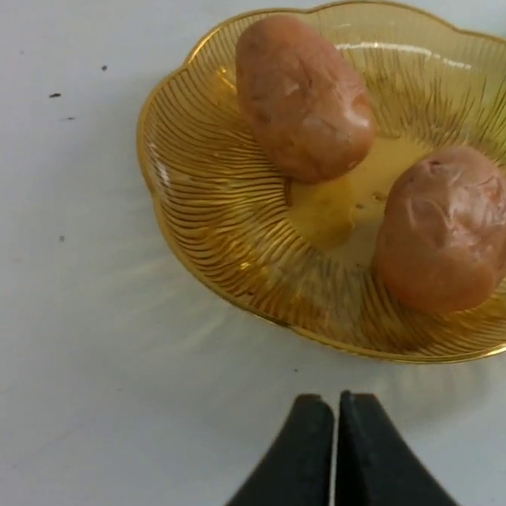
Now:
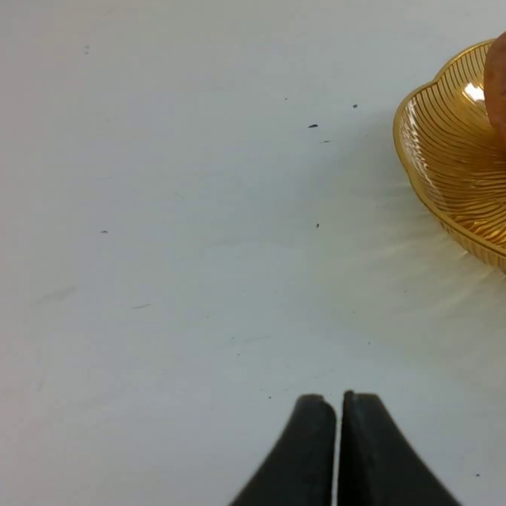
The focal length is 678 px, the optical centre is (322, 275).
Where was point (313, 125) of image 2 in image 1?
[55, 94]
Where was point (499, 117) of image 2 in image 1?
[251, 118]
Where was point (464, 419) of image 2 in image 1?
[205, 468]
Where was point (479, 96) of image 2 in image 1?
[234, 80]
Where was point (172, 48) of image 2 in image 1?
out of view
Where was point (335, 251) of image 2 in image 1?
[80, 272]
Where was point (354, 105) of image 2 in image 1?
[103, 67]
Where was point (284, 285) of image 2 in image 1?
[21, 320]
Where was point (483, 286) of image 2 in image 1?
[232, 310]
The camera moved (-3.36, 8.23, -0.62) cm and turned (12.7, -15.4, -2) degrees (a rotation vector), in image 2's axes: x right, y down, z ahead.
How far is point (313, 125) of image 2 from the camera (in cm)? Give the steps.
Same point in image 1: (55, 94)
Lens distortion: small
Without the rotation = (55, 94) rotated by (-12.7, 15.4, 2) degrees = (259, 250)
Disparity in y = 250 − 125 = 125 px
Pixels from centre = 250 − 275 = -25 px
Depth = (focal length × move down − pixels from centre × move ahead) / disparity = (678 × 8.23 − (-25) × (-0.62)) / 125 = (5579.94 − 15.5) / 125 = 5564.44 / 125 = 44.5 cm
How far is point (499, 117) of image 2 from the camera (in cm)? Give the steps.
Same point in image 1: (251, 118)
Lens distortion: small
Without the rotation = (251, 118) rotated by (-12.7, 15.4, 2) degrees = (438, 272)
Disparity in y = 272 − 117 = 155 px
Pixels from centre = 272 − 275 = -3 px
Depth = (focal length × move down − pixels from centre × move ahead) / disparity = (678 × 8.23 − (-3) × (-0.62)) / 155 = (5579.94 − 1.86) / 155 = 5578.08 / 155 = 36.0 cm
